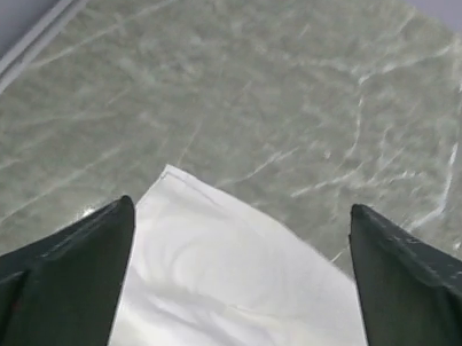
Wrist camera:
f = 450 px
Question: How far off is the white cloth located at (239, 331) from whoever took this picture? (Unit: mm) No need to be exact. Number only.
Answer: 417

Question: If I wanted my jaws lined up with the white cloth located at (239, 331), how far would I slide sideways? (Unit: mm) No need to be exact. Number only. Positive means right.
Answer: -13

